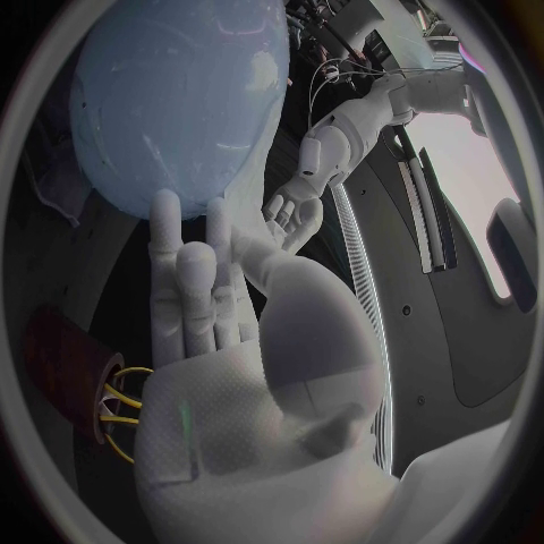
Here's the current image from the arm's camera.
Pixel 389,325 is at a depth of 1.12 m.
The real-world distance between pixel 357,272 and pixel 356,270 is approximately 0.03 m.
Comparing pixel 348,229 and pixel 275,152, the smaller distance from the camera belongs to pixel 275,152.
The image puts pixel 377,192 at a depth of 1.50 m.
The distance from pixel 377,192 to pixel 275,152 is 1.29 m.
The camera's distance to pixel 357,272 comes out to 1.55 m.
